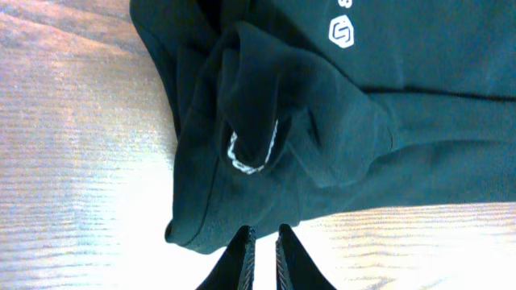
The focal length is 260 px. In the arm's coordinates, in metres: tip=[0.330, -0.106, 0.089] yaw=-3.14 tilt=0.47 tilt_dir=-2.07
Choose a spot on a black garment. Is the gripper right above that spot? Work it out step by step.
Black garment: pixel (391, 108)
Spot straight below the gripper: (233, 197)
Offset right in the image ≈ 0.125 m
Offset up in the image ≈ 0.059 m
Image right, in the arm's axes = (cos(yaw), sin(yaw)) = (cos(-3.14), sin(-3.14)) = (-1.000, -0.002)
Image up, in the arm's axes = (-sin(yaw), cos(yaw)) = (0.002, -1.000)
Move = offset right × image right + offset up × image up = 0.125 × (-1.000, -0.002) + 0.059 × (0.002, -1.000) = (-0.125, -0.059) m
Target = tip + move = (0.330, -0.106) + (-0.125, -0.059) = (0.205, -0.165) m
Length of the move = √((-0.125)² + (-0.059)²) = 0.138 m
Lined up (within 0.02 m)? 0.138 ≥ 0.02, so no
